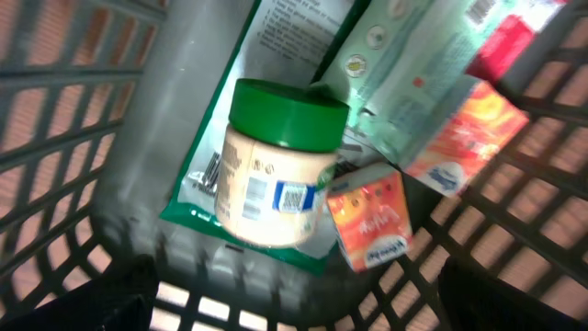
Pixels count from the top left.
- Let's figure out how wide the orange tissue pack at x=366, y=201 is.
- about 2.0 in
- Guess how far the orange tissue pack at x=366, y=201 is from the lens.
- about 8.0 in
